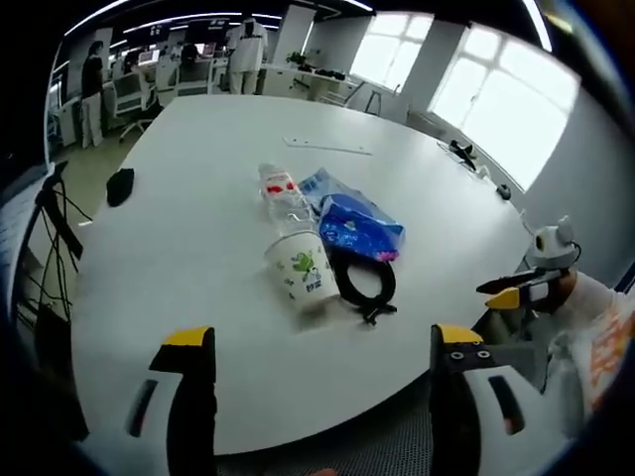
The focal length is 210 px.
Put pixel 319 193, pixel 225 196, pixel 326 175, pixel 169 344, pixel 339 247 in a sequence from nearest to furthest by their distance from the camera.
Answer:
pixel 169 344 → pixel 339 247 → pixel 225 196 → pixel 319 193 → pixel 326 175

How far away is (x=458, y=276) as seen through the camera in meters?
0.374

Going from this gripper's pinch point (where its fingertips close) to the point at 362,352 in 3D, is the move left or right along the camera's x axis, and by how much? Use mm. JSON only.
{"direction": "right", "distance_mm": 50}

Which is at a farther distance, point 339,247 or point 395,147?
point 395,147

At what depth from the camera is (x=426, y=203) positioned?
20.96 inches

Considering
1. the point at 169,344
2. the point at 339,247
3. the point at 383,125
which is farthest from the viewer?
the point at 383,125

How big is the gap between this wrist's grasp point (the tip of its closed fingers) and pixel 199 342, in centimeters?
7.3

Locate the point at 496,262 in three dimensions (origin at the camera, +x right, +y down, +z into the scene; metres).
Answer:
(0.530, 0.079, 0.476)

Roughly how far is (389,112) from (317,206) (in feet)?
5.318

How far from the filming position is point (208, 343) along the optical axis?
3.20 inches

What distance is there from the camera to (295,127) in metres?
0.618

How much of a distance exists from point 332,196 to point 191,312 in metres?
0.306

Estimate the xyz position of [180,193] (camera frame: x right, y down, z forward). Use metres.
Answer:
(-0.254, -0.075, 0.300)

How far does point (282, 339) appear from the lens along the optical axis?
21.3 centimetres

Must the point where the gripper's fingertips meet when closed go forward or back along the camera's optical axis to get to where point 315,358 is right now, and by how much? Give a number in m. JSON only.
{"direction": "forward", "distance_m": 0.085}

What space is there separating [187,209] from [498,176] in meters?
2.643

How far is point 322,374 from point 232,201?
292 millimetres

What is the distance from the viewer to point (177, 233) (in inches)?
9.96

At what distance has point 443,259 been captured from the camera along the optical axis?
39.5 centimetres

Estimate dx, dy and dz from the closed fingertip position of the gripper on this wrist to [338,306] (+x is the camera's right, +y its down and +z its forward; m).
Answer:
(0.022, 0.041, 0.137)

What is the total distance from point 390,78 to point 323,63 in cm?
263.7

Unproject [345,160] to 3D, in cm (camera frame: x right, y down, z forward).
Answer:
(6.0, -21.1, 54.9)

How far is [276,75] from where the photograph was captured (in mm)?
2306

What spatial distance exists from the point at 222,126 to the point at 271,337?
1.917 ft

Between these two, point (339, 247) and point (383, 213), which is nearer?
point (339, 247)

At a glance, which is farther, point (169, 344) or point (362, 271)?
point (362, 271)

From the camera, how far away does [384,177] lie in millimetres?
551
